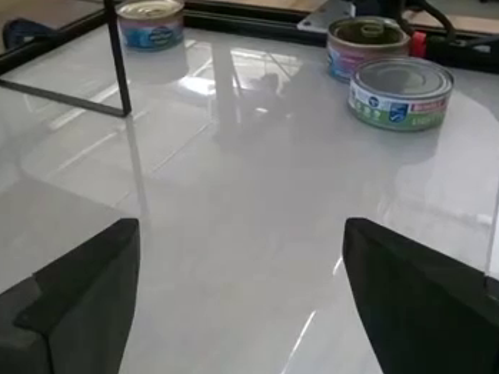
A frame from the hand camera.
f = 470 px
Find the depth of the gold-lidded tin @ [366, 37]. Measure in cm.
~47.9 centimeters
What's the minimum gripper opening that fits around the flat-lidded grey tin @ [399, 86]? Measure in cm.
~8.0 centimeters
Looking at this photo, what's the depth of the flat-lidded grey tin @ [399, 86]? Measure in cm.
~39.7 centimeters
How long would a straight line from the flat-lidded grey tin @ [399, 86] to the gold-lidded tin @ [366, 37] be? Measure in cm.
~10.3 centimeters
